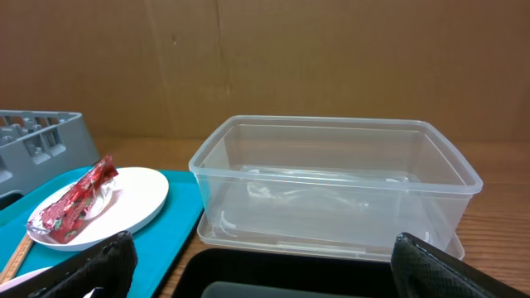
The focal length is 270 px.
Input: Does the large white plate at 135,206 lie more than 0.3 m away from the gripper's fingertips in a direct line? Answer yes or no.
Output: Yes.
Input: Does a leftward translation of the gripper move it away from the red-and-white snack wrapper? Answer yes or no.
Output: No.
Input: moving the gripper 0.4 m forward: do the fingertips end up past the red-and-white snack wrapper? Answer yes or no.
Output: Yes.
